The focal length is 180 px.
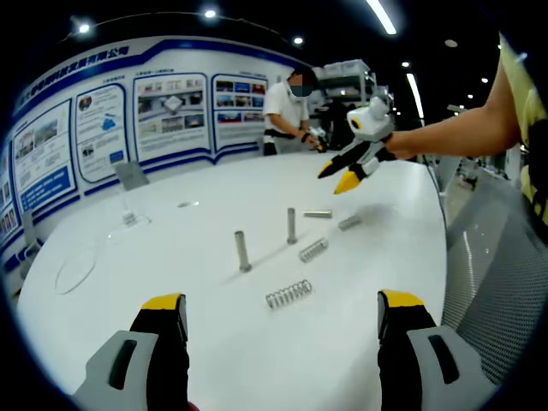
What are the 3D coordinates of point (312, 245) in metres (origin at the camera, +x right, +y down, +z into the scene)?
(0.052, 0.053, 0.269)

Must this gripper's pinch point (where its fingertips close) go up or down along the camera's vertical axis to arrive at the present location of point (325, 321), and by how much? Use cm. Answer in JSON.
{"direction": "down", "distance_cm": 5.5}

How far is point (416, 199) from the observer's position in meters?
0.453

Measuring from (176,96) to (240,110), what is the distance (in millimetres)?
940

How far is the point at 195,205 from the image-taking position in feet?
1.548

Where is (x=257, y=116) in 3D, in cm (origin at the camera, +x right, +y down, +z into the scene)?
(-31.8, -140.9, 246.7)

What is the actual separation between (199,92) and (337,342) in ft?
8.182

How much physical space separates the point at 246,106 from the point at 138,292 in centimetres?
266.6

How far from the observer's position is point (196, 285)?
206 mm

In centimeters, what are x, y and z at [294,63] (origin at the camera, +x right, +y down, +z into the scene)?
(30.6, -271.3, 254.2)

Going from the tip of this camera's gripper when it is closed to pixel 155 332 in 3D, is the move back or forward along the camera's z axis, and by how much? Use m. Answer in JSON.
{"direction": "back", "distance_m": 0.060}

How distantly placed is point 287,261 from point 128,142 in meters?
2.145

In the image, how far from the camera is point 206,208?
444 millimetres

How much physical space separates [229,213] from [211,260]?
16.9cm

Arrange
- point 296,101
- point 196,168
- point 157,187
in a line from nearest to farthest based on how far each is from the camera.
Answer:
point 157,187
point 296,101
point 196,168

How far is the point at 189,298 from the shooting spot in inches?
7.28

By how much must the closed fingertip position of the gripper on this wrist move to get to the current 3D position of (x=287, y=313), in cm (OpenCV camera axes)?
(0.6, 5.1, 5.4)

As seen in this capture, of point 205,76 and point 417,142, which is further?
point 205,76

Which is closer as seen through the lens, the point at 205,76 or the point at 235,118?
the point at 205,76

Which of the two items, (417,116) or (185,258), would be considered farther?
(417,116)

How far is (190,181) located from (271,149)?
97.6 centimetres

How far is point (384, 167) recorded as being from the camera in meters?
0.922

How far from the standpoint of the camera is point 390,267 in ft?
0.709

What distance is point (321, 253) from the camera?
0.869 feet

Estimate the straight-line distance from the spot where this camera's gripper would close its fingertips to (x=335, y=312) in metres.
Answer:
0.092

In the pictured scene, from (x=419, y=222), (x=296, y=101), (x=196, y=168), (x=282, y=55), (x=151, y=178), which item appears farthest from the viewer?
(x=282, y=55)

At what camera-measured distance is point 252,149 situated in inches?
102.61
